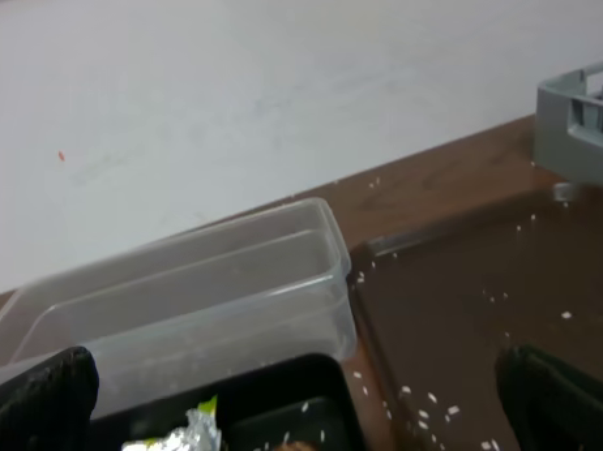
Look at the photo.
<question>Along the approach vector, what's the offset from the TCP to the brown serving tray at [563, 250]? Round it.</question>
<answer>About 27 centimeters along the axis.</answer>
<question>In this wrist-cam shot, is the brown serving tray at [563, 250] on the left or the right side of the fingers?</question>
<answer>I'm going with right.</answer>
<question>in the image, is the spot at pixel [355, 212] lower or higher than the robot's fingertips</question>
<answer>The spot at pixel [355, 212] is higher in the image.</answer>
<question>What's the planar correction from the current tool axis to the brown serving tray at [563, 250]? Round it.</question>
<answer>Shift 25 centimeters right and 13 centimeters down.</answer>
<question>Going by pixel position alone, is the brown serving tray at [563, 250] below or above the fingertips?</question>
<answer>The brown serving tray at [563, 250] appears above the fingertips in the 2D image.</answer>
